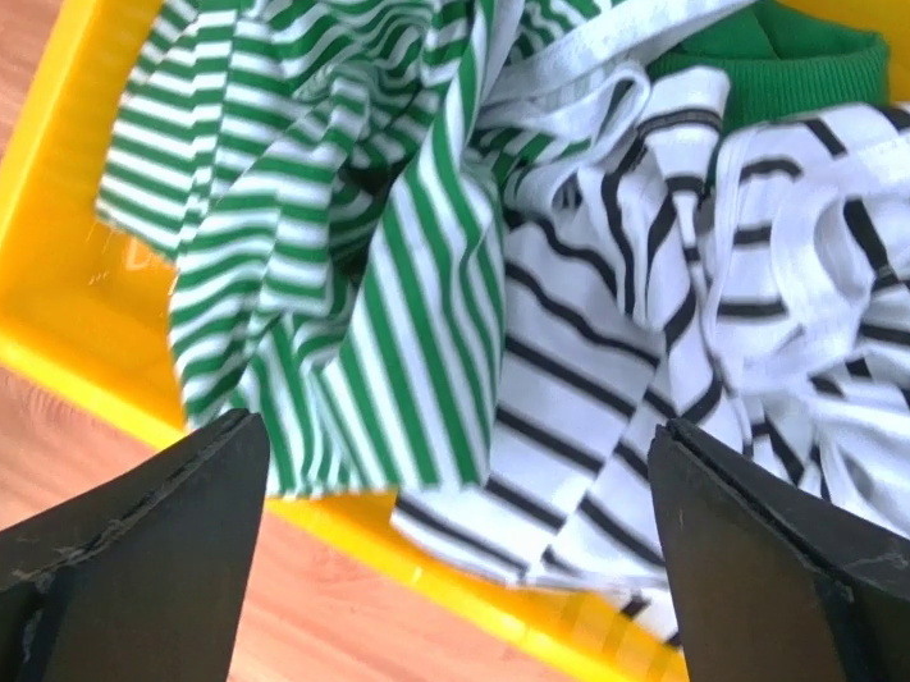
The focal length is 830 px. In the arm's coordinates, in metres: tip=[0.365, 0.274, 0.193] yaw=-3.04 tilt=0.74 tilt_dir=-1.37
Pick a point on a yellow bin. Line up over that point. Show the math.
Yellow bin: pixel (36, 250)
Going straight down, the gripper lands at: (480, 369)
Gap right in the image ≈ -0.161 m
Gap up in the image ≈ 0.028 m
Image right, in the arm's axes = (cos(yaw), sin(yaw)) = (cos(-3.04), sin(-3.04)) = (-0.995, -0.101)
Image up, in the arm's axes = (-sin(yaw), cos(yaw)) = (0.101, -0.995)
Move = gap right × image right + gap up × image up = -0.161 × (-0.995, -0.101) + 0.028 × (0.101, -0.995) = (0.163, -0.012) m
Goal = tip + move = (0.365, 0.274) + (0.163, -0.012) = (0.528, 0.262) m
Length of the move = √(0.163² + (-0.012)²) = 0.163 m
Lined up to begin with (within 0.02 m)? 0.163 ≥ 0.02, so no
